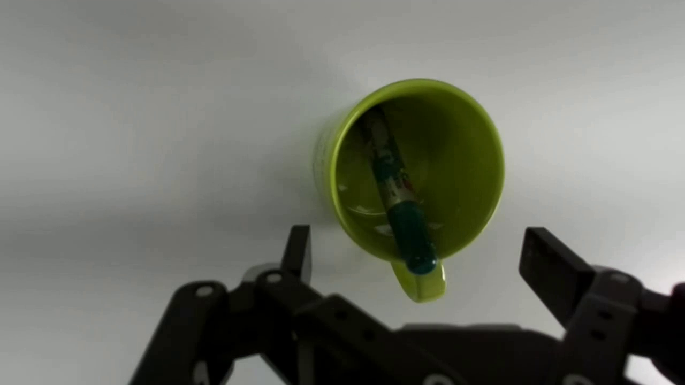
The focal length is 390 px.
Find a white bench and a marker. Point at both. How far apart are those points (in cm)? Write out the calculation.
White bench: pixel (134, 107), depth ~ 24.5 cm
Marker: pixel (410, 230), depth ~ 18.4 cm
Offset across the image ~ 17.7 cm
Depth offset = 24.5 - 18.4 = 6.1 cm
Distance = sqrt(offset across the image**2 + depth offset**2) = sqrt(17.7**2 + 6.1**2) = 18.7 cm
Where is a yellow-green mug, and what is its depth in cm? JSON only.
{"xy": [471, 161], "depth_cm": 21.3}
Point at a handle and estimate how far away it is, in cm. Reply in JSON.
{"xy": [429, 290], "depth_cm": 21.0}
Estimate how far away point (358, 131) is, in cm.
26.2
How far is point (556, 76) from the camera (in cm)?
28.4
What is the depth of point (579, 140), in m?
0.295
